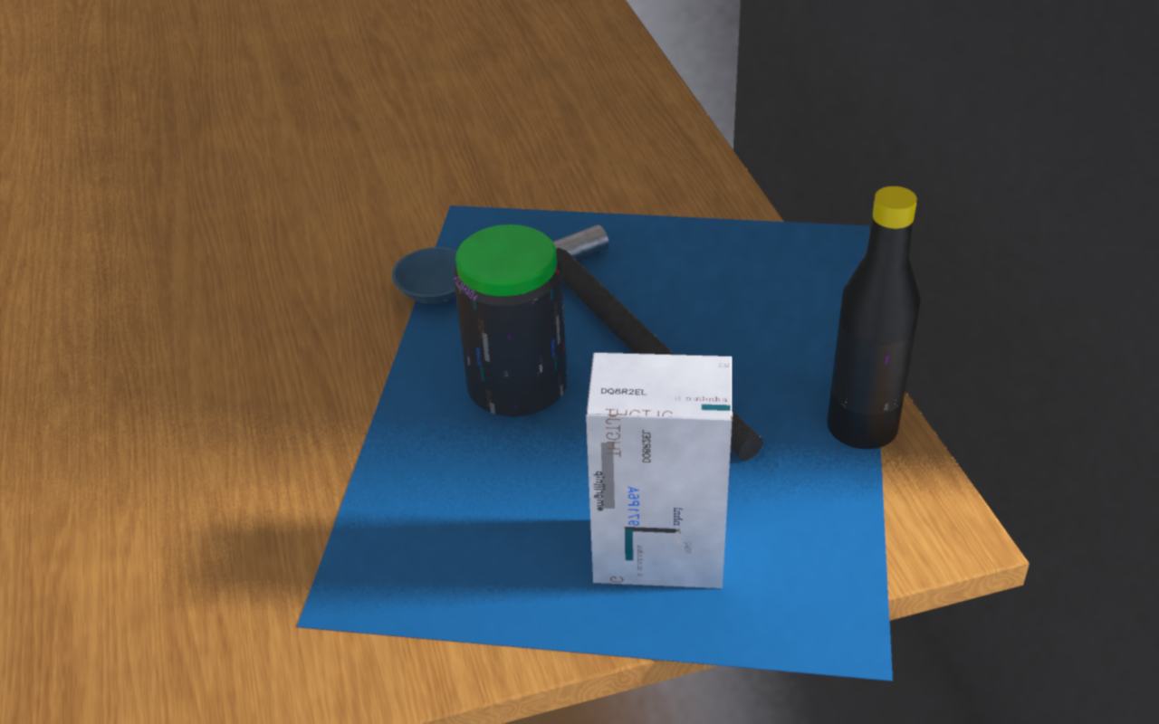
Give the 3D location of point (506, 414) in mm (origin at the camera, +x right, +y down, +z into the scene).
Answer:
(-63, 46, 1141)

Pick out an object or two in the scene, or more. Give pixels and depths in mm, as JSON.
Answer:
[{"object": "jar", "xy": [512, 319], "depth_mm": 1071}, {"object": "bottle", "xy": [876, 329], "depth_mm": 1021}]

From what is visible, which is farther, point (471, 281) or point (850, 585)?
point (471, 281)

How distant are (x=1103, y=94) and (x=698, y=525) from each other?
0.66 metres

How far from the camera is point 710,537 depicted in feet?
3.15

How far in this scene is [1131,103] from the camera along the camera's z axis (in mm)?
1246

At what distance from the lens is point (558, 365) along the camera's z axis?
1.13m

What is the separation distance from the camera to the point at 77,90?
1614 mm

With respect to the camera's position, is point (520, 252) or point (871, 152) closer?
point (520, 252)

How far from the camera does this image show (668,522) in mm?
955

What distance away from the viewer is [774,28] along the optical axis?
2.05m

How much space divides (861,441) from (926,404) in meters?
0.75

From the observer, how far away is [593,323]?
1.24 m

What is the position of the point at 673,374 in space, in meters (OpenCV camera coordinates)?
(0.065, 0.008, 0.919)

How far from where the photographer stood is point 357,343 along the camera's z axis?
1.23 meters

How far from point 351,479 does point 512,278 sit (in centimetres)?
21.7

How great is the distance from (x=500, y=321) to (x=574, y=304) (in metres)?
0.20

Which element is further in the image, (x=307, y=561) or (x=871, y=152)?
(x=871, y=152)
